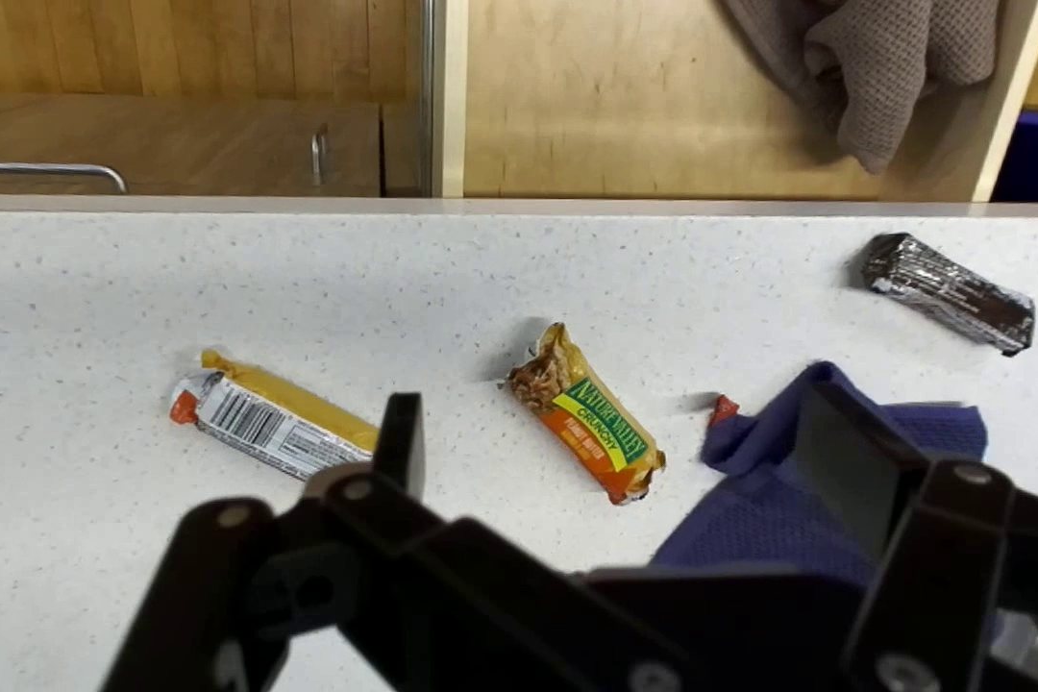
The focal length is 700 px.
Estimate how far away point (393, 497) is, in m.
0.110
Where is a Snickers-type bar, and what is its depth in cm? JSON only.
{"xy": [911, 272], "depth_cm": 38.1}
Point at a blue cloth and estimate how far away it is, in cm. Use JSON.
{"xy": [757, 525], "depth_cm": 46.3}
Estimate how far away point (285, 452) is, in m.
0.375
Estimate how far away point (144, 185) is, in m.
0.520
